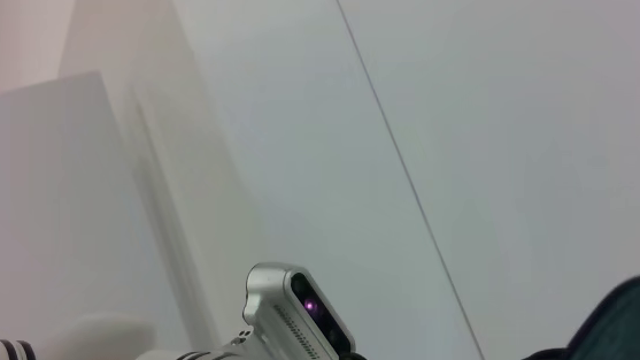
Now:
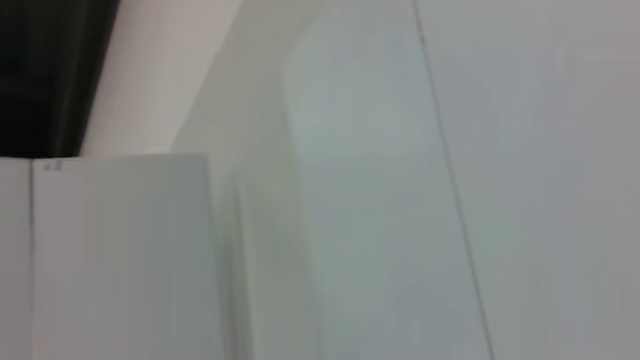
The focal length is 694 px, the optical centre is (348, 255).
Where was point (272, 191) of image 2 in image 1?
[177, 92]
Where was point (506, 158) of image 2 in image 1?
[395, 5]
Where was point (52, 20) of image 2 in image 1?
out of view
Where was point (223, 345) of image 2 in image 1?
[163, 256]
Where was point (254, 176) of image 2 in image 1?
[154, 81]
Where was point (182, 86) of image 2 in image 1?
[54, 4]
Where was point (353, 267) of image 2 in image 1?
[274, 147]
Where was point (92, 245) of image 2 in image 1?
[5, 184]
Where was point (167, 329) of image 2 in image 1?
[103, 251]
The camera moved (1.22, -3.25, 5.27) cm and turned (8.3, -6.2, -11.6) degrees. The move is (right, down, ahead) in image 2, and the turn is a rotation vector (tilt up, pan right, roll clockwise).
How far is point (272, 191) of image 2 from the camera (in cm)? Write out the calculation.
In image 1: (177, 92)
Lens distortion: small
With the camera's turn undone = (177, 92) rotated by (-8.3, 6.2, 11.6) degrees = (282, 175)
Disparity in y = 175 − 191 = -16 px
Pixels from centre = 175 − 255 = -80 px
Depth = (focal length × move down − pixels from centre × move ahead) ÷ disparity = (694 × (-3.25) − (-80) × 5.27) ÷ (-16) = (-2255.5 − (-421.6)) ÷ (-16) = -1833.9 ÷ (-16) = 114.6 cm
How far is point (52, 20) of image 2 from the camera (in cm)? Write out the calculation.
In image 1: out of view, so can't triangulate
Depth ≈ 262.2 cm
